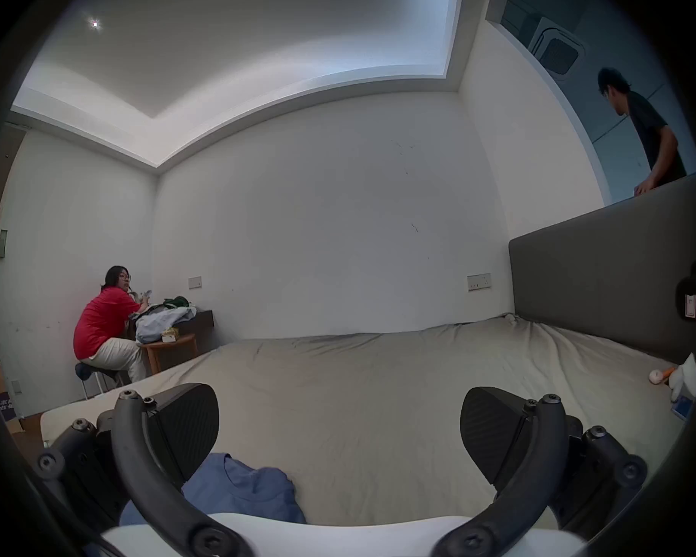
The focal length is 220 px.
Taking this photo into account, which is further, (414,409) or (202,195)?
(202,195)

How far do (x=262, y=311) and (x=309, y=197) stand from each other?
34.47 inches

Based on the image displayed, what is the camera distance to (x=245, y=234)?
150.1 cm

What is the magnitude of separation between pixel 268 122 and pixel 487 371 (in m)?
2.243

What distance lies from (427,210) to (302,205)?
0.848 m

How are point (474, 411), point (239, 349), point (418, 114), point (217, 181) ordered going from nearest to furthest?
point (474, 411) < point (239, 349) < point (418, 114) < point (217, 181)

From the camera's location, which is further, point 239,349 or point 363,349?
point 239,349

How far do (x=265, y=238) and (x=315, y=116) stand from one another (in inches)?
42.70

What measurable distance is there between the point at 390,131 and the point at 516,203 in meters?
1.015

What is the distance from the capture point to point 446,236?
4.228 feet

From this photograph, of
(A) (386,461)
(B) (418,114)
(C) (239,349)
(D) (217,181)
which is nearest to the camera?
(A) (386,461)

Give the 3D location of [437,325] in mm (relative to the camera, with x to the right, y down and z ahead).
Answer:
(573, 299, 1291)

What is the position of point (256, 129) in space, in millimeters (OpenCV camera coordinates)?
(-809, -1332, 1519)

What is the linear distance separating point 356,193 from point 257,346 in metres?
1.186

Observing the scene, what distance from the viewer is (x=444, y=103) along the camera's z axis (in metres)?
1.283

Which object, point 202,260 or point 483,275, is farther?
point 202,260

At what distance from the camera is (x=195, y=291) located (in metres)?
1.572

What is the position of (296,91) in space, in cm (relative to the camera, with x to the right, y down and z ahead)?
(-42.3, -157.8, 134.6)

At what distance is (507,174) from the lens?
105.7cm

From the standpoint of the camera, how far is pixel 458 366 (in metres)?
0.678

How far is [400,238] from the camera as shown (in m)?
1.333

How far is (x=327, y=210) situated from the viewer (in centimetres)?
140.8

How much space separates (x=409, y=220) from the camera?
4.352ft
